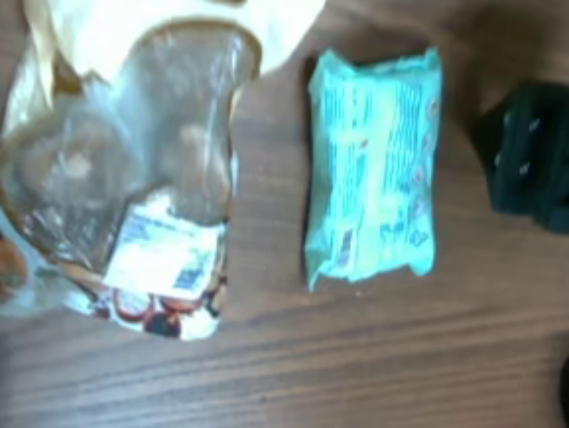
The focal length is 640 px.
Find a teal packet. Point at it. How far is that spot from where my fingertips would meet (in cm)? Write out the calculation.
Where the fingertips would meet: at (261, 354), depth ~ 9.5 cm
Teal packet: at (373, 103), depth ~ 32.2 cm
Ahead = object depth - fingertip depth = 32.2 - 9.5 = 22.7 cm
Right of the fingertips ~ 5.4 cm
Down from the fingertips ~ -4.6 cm
Total distance = sqrt(ahead**2 + right**2 + down**2) = sqrt(22.7**2 + 5.4**2 + (-4.6)**2) = 23.8 cm
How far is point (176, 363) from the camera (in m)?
0.339
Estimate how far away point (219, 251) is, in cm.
30.7
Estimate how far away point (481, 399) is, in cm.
40.4
